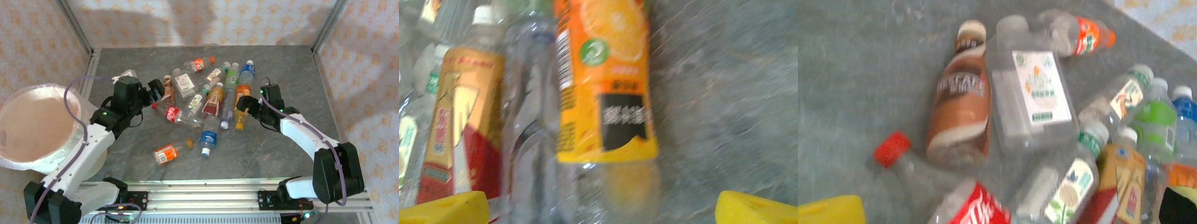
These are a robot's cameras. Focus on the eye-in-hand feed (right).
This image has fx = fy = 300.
Question: Distance between end-effector fingertips and the brown bottle at (961, 98)?
Answer: 195 mm.

